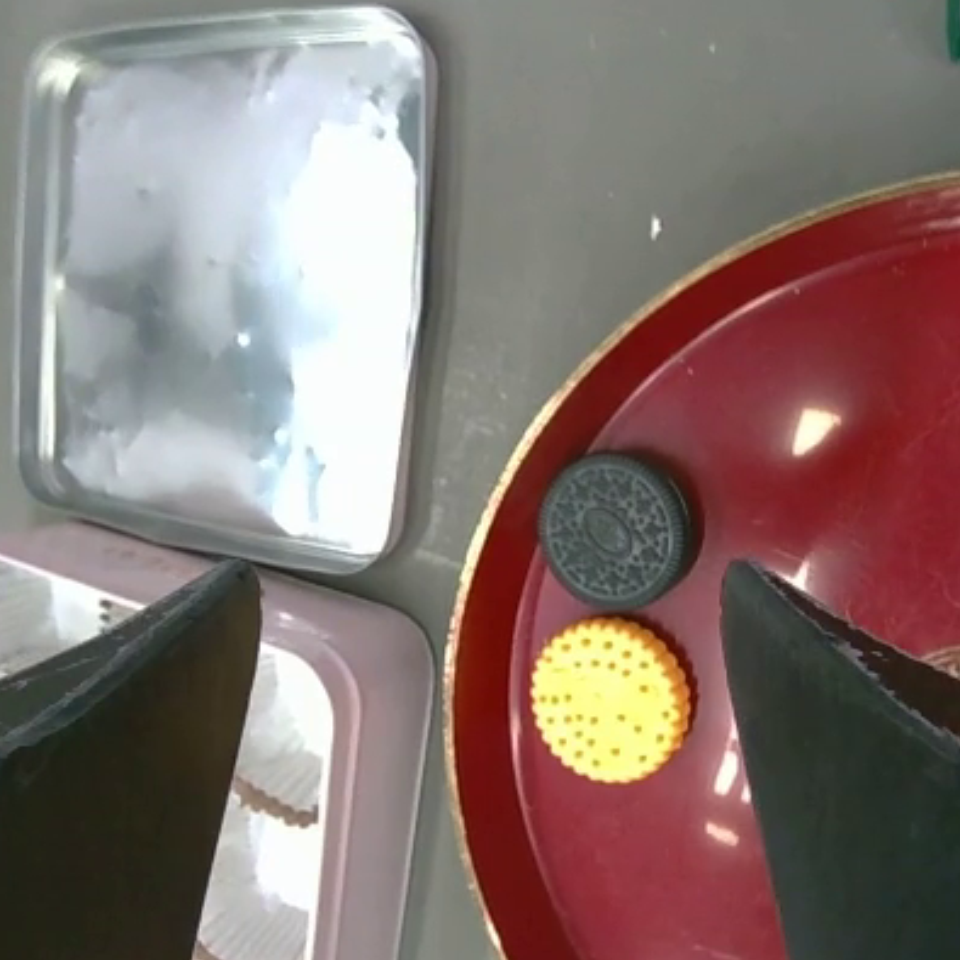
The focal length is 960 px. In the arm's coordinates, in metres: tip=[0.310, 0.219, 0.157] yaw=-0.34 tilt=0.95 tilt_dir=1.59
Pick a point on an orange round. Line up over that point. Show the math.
Orange round: pixel (611, 698)
Where the gripper would land: (703, 523)
Error right in the image ≈ -0.025 m
Error up in the image ≈ -0.051 m
Image right, in the arm's axes = (cos(yaw), sin(yaw)) = (cos(-0.34), sin(-0.34)) = (0.943, -0.333)
Image up, in the arm's axes = (-sin(yaw), cos(yaw)) = (0.333, 0.943)
Move = error right × image right + error up × image up = -0.025 × (0.943, -0.333) + (-0.051) × (0.333, 0.943) = (-0.041, -0.040) m
New position = tip + move = (0.310, 0.219) + (-0.041, -0.040) = (0.269, 0.179) m
Distance to move = √((-0.041)² + (-0.040)²) = 0.057 m
Lined up before the move (within 0.02 m)? 0.057 ≥ 0.02, so no
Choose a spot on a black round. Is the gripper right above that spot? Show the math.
Black round: pixel (616, 531)
Where the gripper would land: (703, 523)
Error right in the image ≈ -0.022 m
Error up in the image ≈ -0.003 m
Image right, in the arm's axes = (cos(yaw), sin(yaw)) = (cos(-0.34), sin(-0.34)) = (0.943, -0.333)
Image up, in the arm's axes = (-sin(yaw), cos(yaw)) = (0.333, 0.943)
Move = error right × image right + error up × image up = -0.022 × (0.943, -0.333) + (-0.003) × (0.333, 0.943) = (-0.022, 0.004) m
New position = tip + move = (0.310, 0.219) + (-0.022, 0.004) = (0.288, 0.223) m
Distance to move = √((-0.022)² + 0.004²) = 0.022 m
Lined up (within 0.02 m)? 0.022 ≥ 0.02, so no
